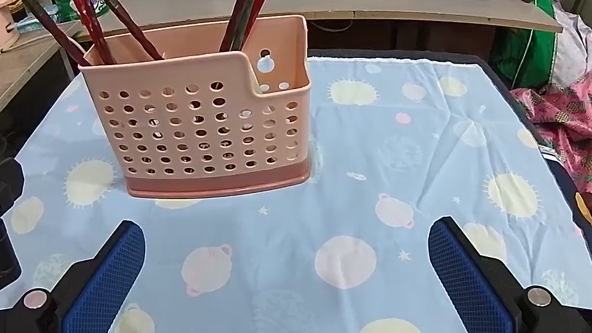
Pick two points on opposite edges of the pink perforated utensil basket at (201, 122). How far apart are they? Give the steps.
True size: about 15.9 cm
Opposite edges: (191, 24), (207, 196)
Size in pixels = sqrt((207 - 191)^2 + (196 - 24)^2) = 173 px
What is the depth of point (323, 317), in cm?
23.1
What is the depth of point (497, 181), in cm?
31.8
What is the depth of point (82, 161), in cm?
35.7
